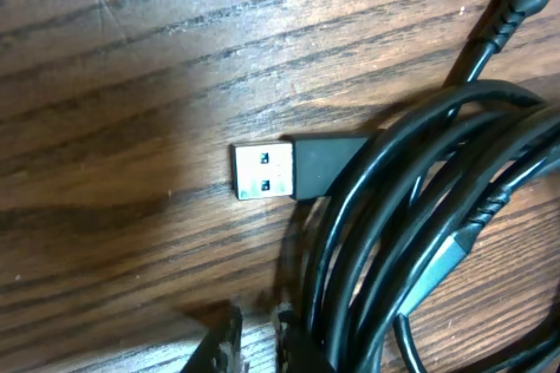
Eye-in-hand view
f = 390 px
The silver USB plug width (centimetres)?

Approx. 1.4 cm.

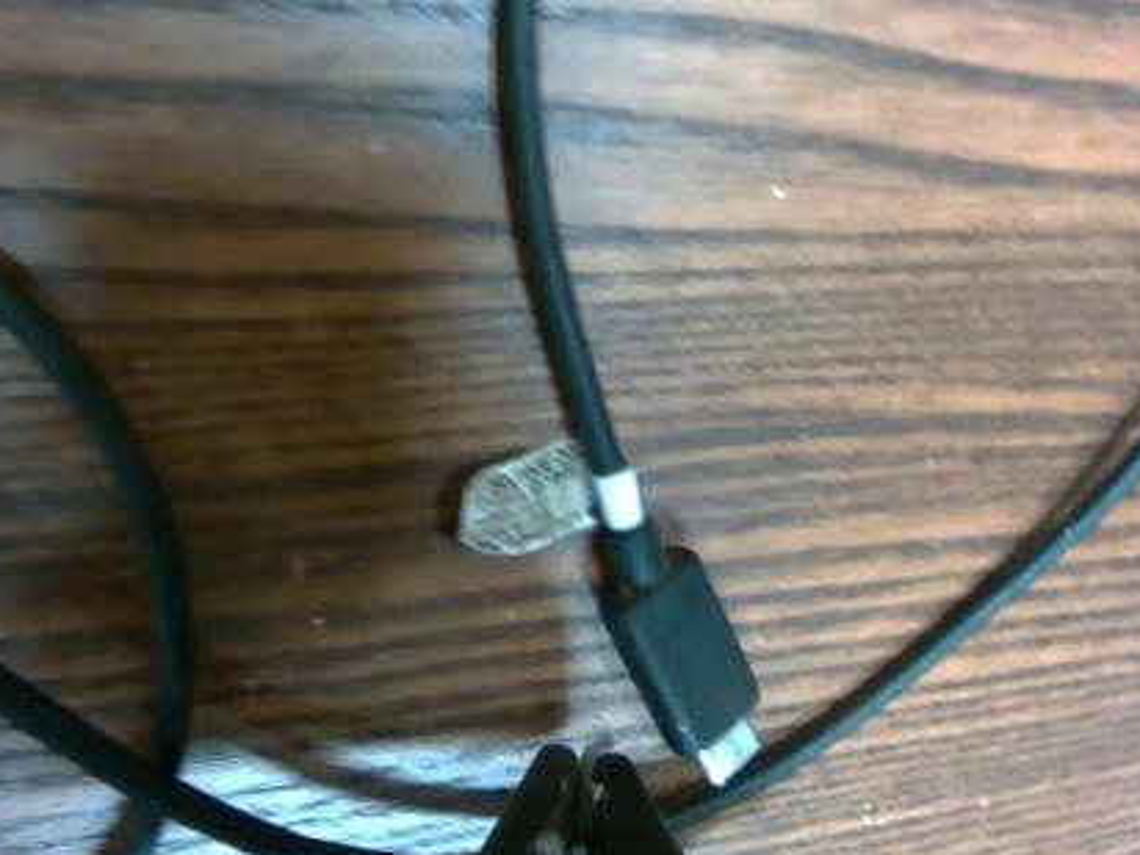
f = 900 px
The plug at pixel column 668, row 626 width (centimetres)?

Approx. 1.2 cm.

